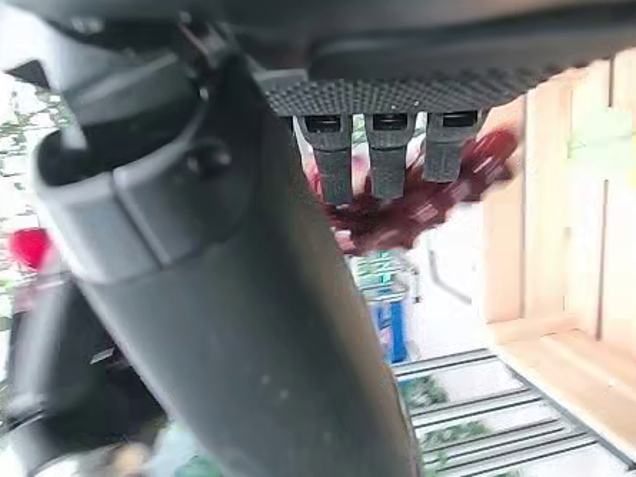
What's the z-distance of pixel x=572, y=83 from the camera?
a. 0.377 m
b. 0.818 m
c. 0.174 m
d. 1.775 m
a
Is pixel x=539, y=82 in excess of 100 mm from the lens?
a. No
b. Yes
a
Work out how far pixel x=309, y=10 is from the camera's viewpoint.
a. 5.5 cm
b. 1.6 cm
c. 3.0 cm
a
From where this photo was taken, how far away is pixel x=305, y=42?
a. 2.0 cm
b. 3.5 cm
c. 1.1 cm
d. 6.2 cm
d
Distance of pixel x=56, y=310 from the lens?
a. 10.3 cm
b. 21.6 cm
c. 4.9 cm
b
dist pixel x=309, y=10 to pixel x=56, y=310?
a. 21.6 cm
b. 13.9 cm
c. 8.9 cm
a
